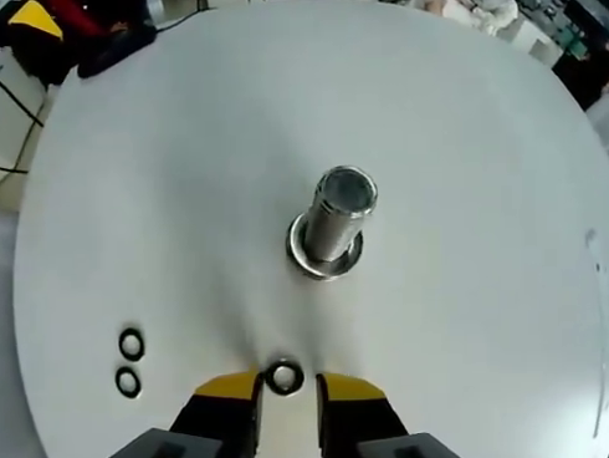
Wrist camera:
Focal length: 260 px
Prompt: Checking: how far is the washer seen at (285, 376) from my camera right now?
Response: 11.7 cm

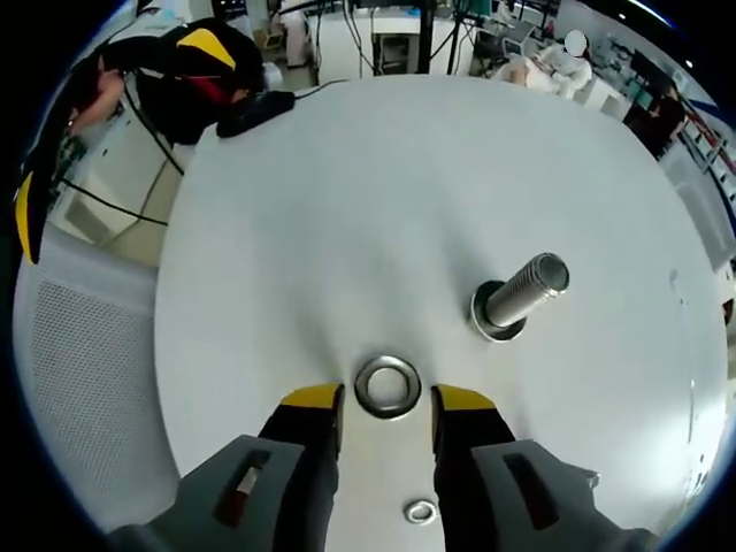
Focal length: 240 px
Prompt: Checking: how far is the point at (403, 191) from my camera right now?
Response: 17.8 cm

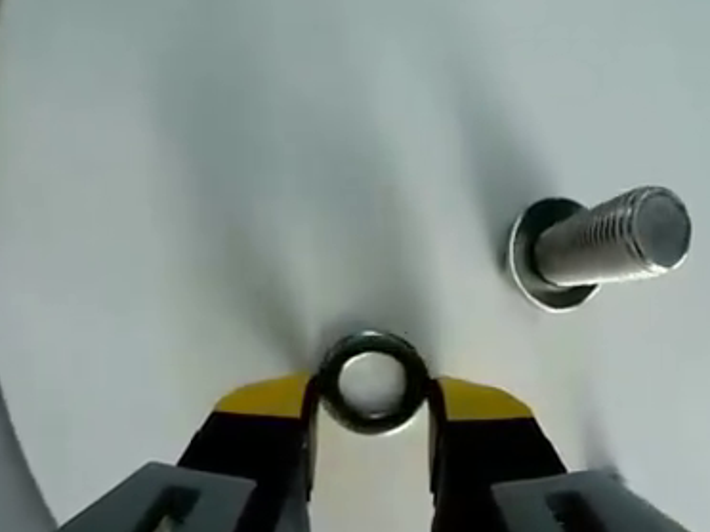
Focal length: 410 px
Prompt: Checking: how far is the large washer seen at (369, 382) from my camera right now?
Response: 13.2 cm

